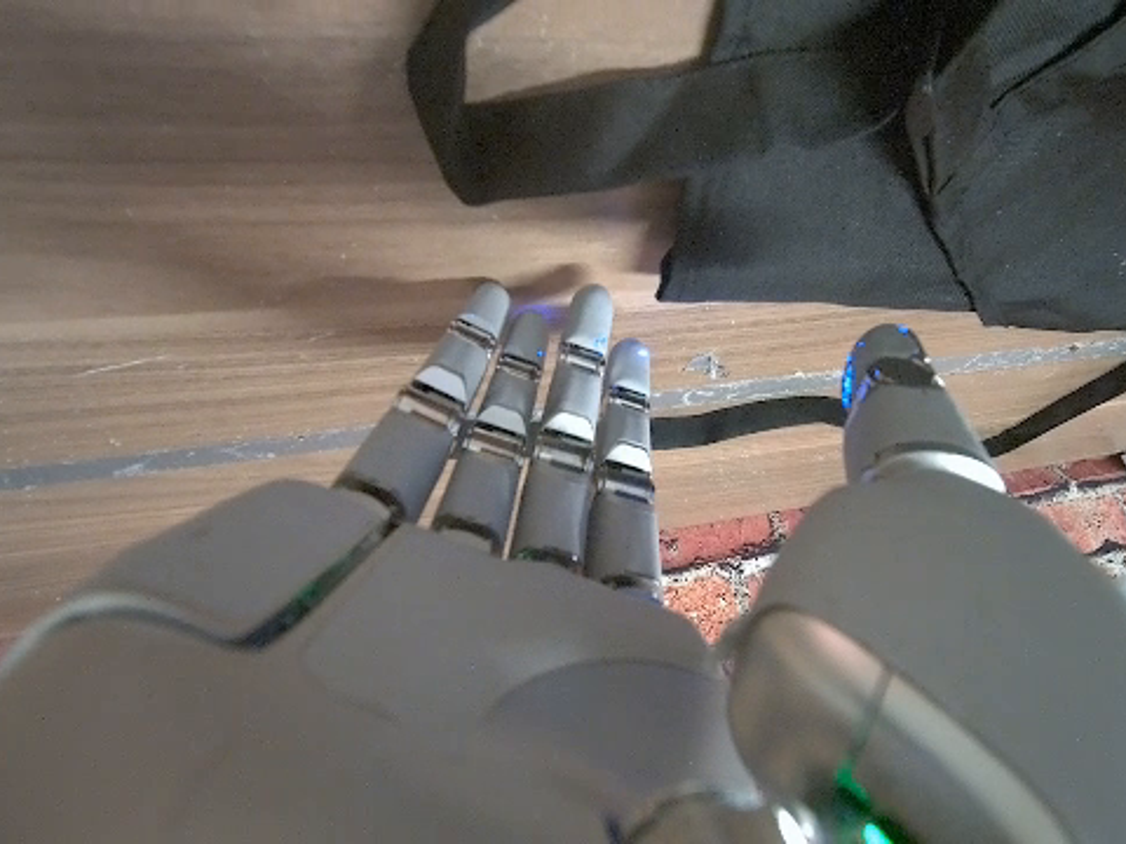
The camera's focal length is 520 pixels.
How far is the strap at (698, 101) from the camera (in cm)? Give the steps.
Physical span: about 12.0 cm
Edge pixels: (414, 101), (899, 101)
Span in pixels = 899 - 414 = 485 px
Distance = focal length * physical span / span in pixels = 520 * 12.0 / 485 = 12.9 cm
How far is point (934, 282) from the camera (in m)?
0.204
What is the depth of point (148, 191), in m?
0.125
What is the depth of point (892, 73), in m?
0.130
